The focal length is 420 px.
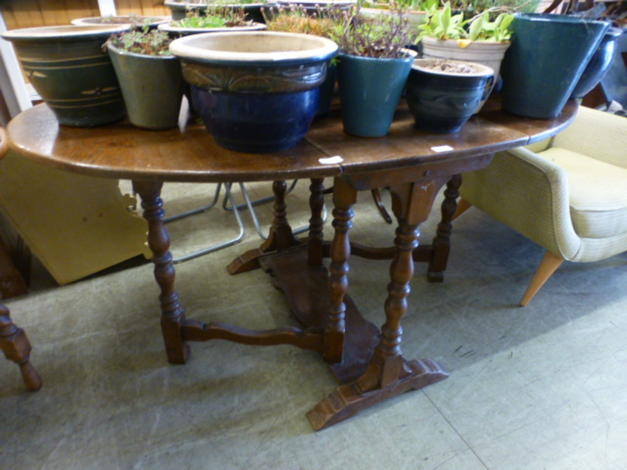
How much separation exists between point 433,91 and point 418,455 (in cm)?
96

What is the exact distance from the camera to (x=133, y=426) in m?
1.21

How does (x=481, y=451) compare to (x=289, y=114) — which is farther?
(x=481, y=451)

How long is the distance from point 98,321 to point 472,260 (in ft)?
5.29

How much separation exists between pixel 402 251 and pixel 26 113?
966 mm

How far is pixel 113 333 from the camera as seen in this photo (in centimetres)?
151

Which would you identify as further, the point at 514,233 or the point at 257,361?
the point at 514,233

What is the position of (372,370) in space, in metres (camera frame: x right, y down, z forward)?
(0.17, 0.40, 1.24)

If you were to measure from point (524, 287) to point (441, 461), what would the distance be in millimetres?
945

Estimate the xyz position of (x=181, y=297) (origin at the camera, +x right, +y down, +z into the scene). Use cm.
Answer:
(-53, 25, 169)

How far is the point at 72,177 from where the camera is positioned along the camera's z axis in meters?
1.64

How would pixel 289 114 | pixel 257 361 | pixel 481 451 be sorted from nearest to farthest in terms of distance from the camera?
pixel 289 114
pixel 481 451
pixel 257 361

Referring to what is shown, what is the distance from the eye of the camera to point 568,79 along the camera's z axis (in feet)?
3.32

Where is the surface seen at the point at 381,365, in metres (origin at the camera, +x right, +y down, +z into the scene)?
(0.19, 0.37, 1.21)

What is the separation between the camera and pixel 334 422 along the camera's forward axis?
1.23 metres

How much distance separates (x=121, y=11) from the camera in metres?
2.38

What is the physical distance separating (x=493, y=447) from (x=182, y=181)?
3.64ft

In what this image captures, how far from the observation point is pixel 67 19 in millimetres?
2299

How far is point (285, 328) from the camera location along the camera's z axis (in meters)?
1.32

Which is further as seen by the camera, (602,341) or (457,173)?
(602,341)

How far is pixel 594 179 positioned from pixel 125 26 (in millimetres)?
1753

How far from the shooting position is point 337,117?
1064mm

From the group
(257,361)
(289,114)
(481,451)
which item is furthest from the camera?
(257,361)
